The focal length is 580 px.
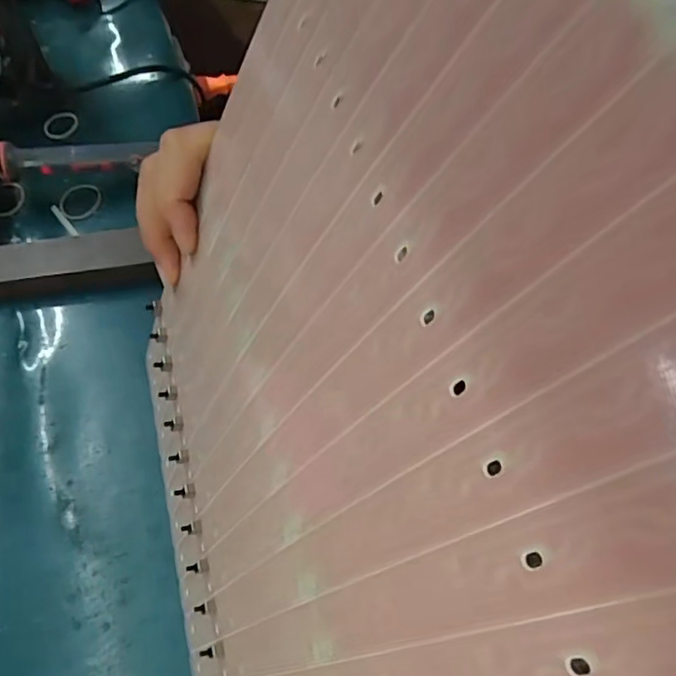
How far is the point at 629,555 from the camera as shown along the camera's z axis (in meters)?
0.667

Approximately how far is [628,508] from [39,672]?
63.4 centimetres

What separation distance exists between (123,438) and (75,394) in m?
0.047

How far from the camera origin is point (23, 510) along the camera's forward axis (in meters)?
0.303

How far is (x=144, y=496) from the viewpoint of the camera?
311mm

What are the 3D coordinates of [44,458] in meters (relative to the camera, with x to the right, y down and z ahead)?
(-0.180, 0.073, 0.321)

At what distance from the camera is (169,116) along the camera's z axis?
513mm

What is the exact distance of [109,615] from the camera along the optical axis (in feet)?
0.915

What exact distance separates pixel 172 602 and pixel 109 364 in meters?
0.154

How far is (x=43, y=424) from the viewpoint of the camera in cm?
33.2

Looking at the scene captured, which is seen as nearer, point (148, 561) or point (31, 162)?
point (148, 561)

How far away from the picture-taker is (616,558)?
0.676 m

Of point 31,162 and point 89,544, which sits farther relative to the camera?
point 31,162

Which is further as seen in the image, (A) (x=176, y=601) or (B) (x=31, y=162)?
(B) (x=31, y=162)

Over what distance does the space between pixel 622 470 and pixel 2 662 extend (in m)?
0.684

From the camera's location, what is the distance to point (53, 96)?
0.465m

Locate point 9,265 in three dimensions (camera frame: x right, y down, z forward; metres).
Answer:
(-0.227, -0.049, 0.368)

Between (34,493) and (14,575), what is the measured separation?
0.155 ft

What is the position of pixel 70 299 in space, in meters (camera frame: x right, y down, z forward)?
(-0.191, -0.027, 0.386)

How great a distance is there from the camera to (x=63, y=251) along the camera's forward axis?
0.377m

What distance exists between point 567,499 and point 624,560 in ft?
0.369
